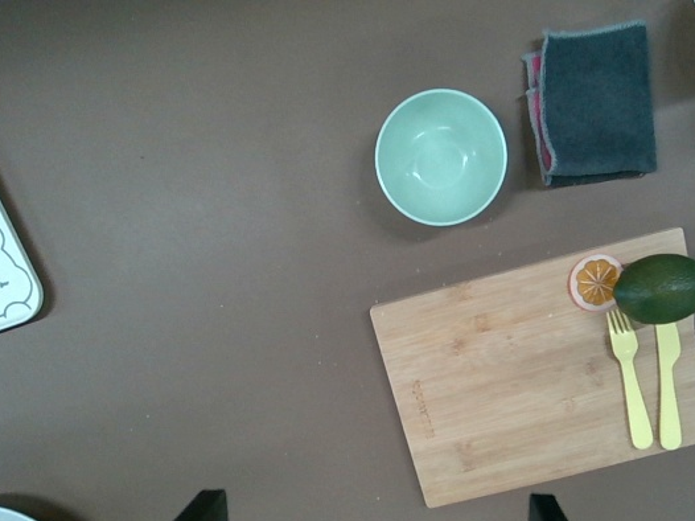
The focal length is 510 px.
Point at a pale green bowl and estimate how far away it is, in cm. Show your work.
Pixel: (441, 148)
Opposite edges: (441, 89), (441, 225)
Size in pixels = 225 − 89 = 136 px
Physical size ≈ 12.1 cm
Distance = focal length × physical size ÷ size in pixels = 510 × 12.1 ÷ 136 = 45.4 cm
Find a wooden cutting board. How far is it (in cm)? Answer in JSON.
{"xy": [506, 380], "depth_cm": 54.5}
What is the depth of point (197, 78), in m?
0.505
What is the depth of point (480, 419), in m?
0.554
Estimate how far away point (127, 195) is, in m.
0.528
